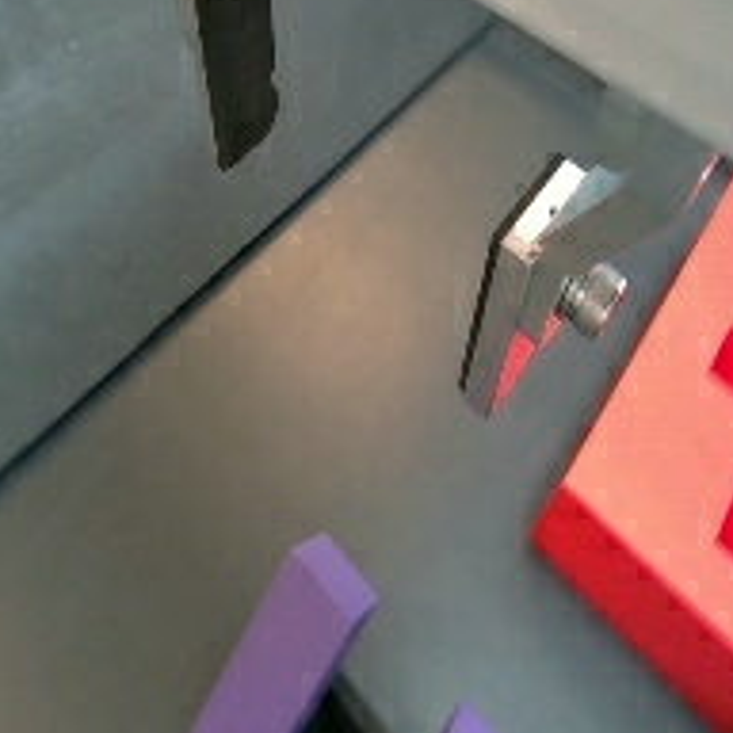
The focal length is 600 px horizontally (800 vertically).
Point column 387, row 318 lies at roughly 38.3 centimetres from the camera.
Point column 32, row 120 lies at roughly 30.9 centimetres from the camera.
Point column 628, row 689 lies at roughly 30.2 centimetres from the camera.
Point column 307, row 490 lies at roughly 32.5 centimetres from the camera.
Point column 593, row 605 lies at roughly 31.4 centimetres from the camera.
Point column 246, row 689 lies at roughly 21.5 centimetres from the camera.
